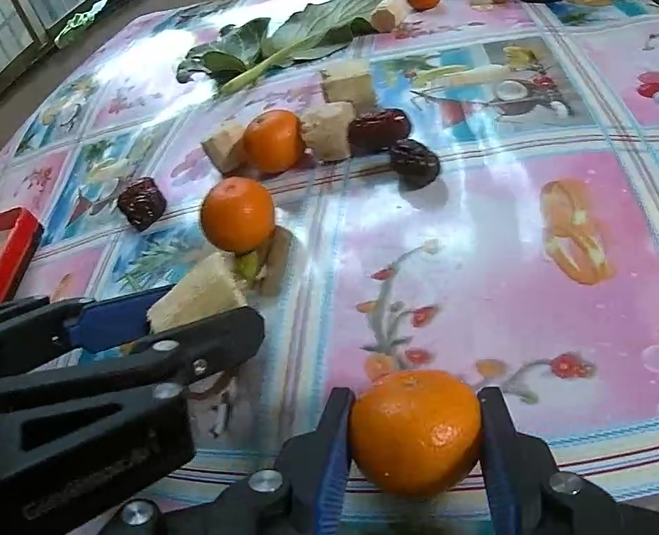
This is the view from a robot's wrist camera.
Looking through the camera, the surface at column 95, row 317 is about 153 millimeters away.
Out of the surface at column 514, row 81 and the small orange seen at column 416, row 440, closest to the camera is the small orange seen at column 416, row 440.
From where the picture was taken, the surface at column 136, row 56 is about 428 millimeters away.
